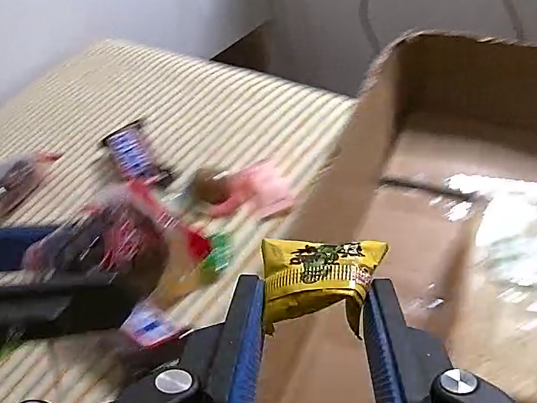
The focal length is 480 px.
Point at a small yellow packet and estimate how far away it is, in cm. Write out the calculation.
Position in the image: (307, 277)
Edge pixels: (264, 287), (367, 288)
Span in the image = sqrt((367 - 264)**2 + (288 - 287)**2) = 103 px
Real span ~ 2.5 cm
Distance = focal length * real span / span in the image = 480 * 2.5 / 103 = 11.7 cm
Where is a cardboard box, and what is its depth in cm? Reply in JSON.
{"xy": [513, 117], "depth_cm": 30.7}
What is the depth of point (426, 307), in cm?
21.9
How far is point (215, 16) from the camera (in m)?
0.672
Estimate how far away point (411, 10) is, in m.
0.600
